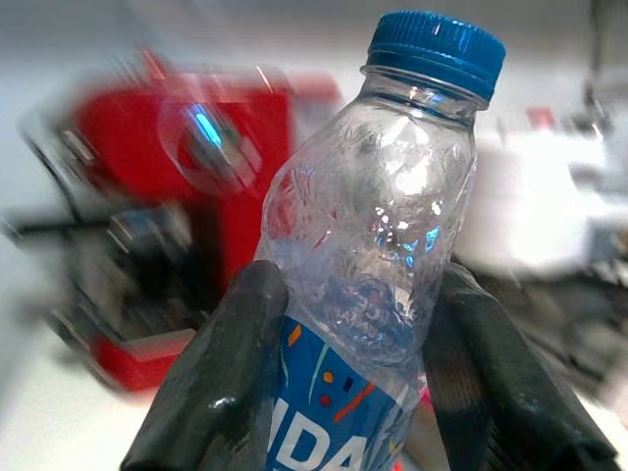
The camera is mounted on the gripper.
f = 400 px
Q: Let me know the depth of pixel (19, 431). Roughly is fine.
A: 32cm
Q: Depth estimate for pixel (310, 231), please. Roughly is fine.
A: 9cm
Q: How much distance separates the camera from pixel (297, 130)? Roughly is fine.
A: 36cm
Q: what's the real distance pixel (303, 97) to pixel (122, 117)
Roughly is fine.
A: 15cm
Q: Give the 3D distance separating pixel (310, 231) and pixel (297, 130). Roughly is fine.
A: 28cm
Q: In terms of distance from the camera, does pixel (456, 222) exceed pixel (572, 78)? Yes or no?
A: no
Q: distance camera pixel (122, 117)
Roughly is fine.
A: 30cm
